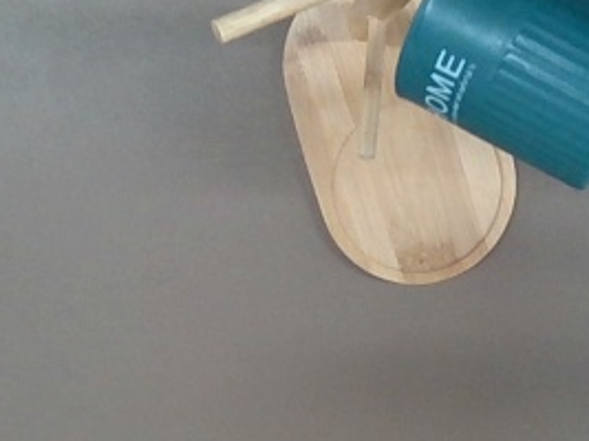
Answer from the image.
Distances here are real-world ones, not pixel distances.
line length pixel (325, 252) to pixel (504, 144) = 25.3 centimeters.
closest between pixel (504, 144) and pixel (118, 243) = Pixel (504, 144).
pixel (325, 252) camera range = 60.8 centimeters.
